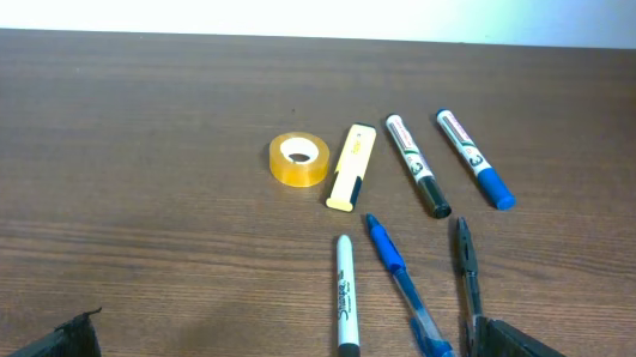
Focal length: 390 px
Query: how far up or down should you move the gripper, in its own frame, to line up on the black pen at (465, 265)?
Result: down: 9 cm
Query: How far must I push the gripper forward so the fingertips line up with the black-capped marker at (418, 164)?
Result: ~25 cm
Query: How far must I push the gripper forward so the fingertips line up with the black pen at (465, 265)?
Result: ~16 cm
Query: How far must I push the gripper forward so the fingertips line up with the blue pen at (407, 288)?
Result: ~14 cm
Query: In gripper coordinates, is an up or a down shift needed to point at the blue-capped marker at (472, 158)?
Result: down
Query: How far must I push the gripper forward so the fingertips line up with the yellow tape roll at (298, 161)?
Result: ~27 cm
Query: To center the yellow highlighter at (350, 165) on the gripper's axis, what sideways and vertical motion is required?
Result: right: 5 cm and down: 5 cm
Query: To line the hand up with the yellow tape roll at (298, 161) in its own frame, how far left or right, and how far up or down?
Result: right: 1 cm and down: 5 cm
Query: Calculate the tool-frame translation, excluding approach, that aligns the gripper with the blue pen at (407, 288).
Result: right: 8 cm and down: 9 cm
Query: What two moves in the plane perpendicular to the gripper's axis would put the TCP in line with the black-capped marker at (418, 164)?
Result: right: 11 cm and down: 5 cm
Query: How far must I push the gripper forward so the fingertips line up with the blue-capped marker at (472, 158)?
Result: ~27 cm
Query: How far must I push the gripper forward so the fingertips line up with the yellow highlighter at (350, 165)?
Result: ~25 cm
